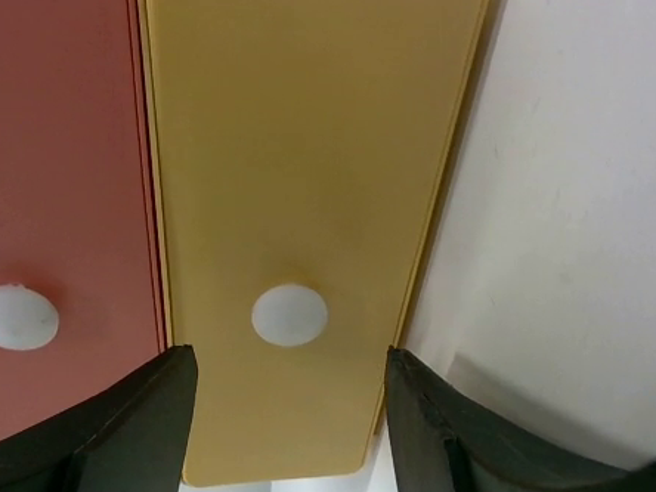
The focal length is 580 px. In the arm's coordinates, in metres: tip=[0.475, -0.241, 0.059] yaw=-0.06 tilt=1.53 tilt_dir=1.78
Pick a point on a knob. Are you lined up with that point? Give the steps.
Knob: at (12, 315)
Spot straight below the gripper: (443, 367)
Gap right in the image ≈ -0.003 m
Gap up in the image ≈ 0.011 m
Image right, in the arm's axes = (cos(yaw), sin(yaw)) = (cos(-0.06), sin(-0.06)) = (0.998, -0.060)
Image up, in the arm's axes = (-sin(yaw), cos(yaw)) = (0.060, 0.998)
Move = gap right * image right + gap up * image up = -0.003 * (0.998, -0.060) + 0.011 * (0.060, 0.998) = (-0.002, 0.011) m
New position = tip + move = (0.475, -0.241) + (-0.002, 0.011) = (0.473, -0.230) m
Distance to move = sqrt((-0.002)^2 + 0.011^2) = 0.011 m
Lined up (within 0.02 m)? 0.011 < 0.02, so yes
